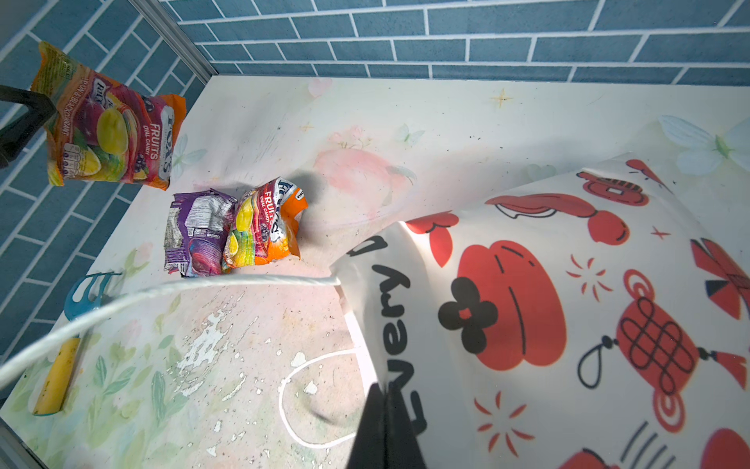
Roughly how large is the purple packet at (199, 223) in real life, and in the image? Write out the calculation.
Real span ≈ 12.2 cm
Opposite edges: (193, 276), (203, 191)
Span in the image = √((203 - 193)² + (276 - 191)²) = 86 px
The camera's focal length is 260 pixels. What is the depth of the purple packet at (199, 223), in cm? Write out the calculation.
Distance from the camera = focal length · real span / span in the image = 260 · 12.2 / 86 = 36.9 cm
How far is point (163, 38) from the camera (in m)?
0.577
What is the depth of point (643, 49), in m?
0.341
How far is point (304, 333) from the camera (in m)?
0.347
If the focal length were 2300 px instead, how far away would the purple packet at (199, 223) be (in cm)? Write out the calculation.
Distance from the camera = focal length · real span / span in the image = 2300 · 12.2 / 86 = 326.3 cm
